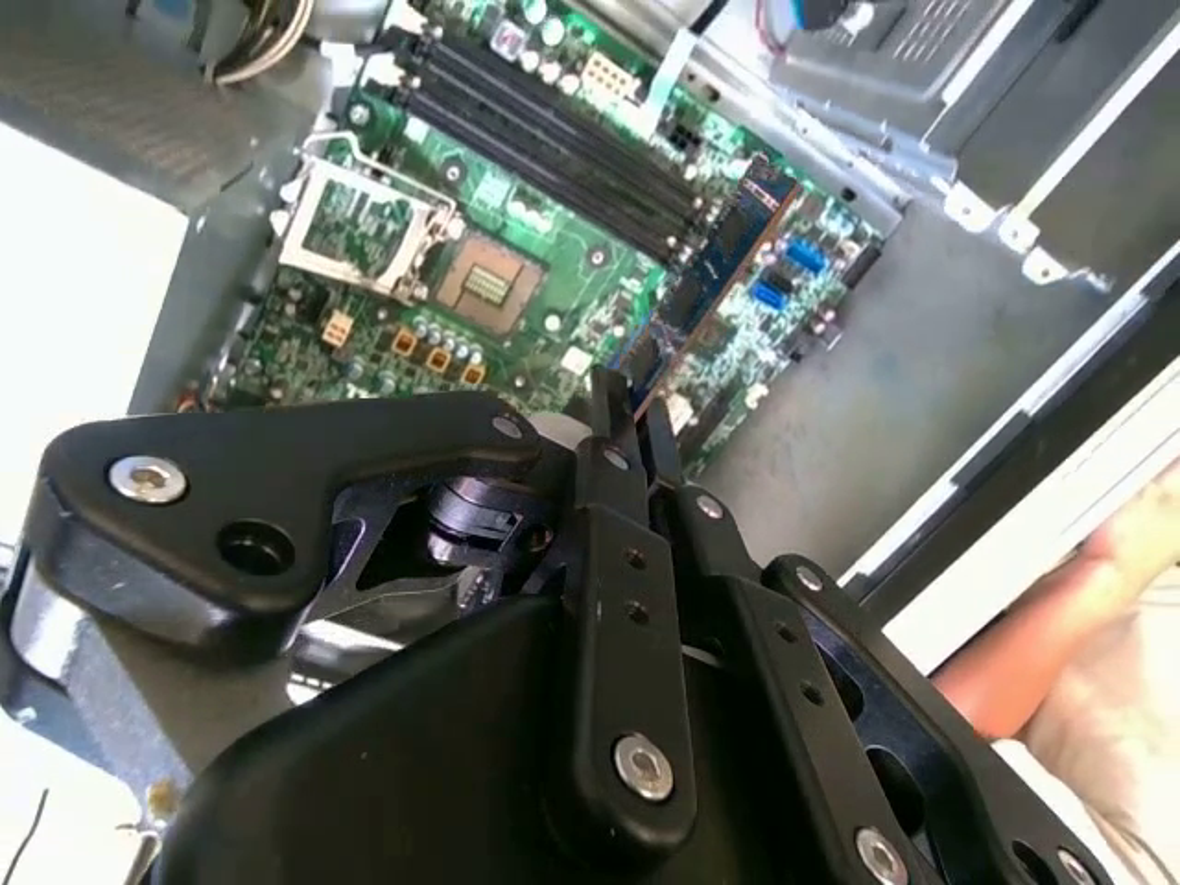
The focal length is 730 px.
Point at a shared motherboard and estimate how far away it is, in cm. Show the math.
Pixel: (519, 201)
Endpoints: (299, 172), (787, 366)
Apparent span = √((787 − 299)² + (366 − 172)²) = 525 px
Real span ≈ 24.8 cm
Depth = focal length × real span ÷ apparent span = 730 × 24.8 ÷ 525 = 34.5 cm
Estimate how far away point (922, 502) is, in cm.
24.8
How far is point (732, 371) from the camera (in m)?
0.382
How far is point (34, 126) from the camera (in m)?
0.174
